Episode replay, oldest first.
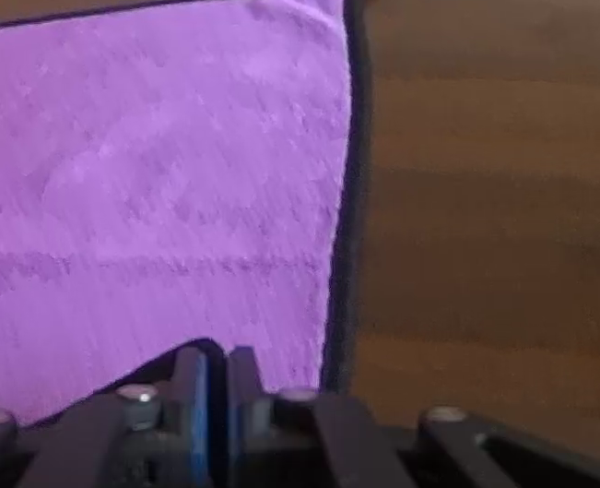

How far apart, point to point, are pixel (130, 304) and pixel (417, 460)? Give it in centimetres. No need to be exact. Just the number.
16
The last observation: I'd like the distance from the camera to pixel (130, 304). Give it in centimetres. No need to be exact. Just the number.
23
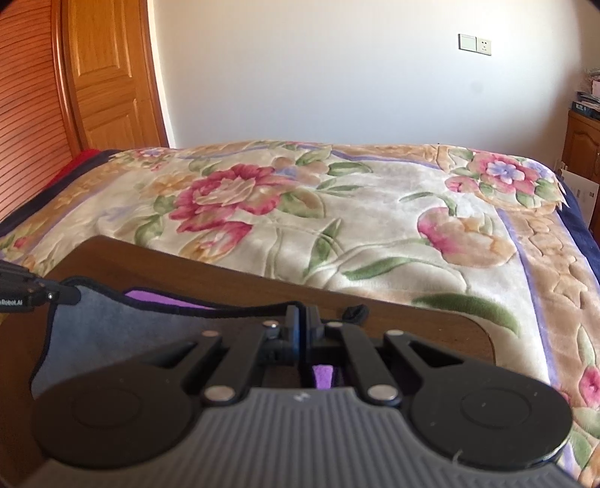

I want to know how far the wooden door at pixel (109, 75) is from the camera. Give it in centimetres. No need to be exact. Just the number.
109
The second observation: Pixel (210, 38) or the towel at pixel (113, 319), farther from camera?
pixel (210, 38)
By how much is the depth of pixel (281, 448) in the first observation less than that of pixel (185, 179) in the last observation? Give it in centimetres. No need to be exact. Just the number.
55
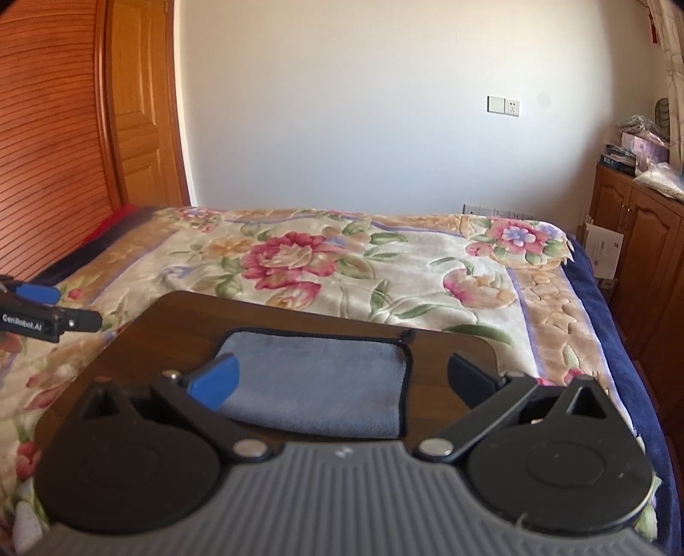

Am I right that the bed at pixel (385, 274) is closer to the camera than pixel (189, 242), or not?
Yep
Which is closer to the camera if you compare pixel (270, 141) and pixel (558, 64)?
pixel (558, 64)
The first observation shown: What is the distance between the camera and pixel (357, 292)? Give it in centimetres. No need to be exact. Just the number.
22
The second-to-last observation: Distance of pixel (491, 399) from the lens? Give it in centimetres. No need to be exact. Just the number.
5
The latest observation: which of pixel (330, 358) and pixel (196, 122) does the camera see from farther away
pixel (196, 122)
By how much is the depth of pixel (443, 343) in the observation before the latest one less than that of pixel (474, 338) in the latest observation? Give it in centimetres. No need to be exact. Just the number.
26
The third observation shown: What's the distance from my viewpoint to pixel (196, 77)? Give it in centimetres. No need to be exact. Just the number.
150
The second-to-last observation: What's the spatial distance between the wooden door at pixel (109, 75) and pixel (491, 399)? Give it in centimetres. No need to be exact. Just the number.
188
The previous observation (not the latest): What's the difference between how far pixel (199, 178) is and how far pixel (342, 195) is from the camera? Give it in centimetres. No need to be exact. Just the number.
13
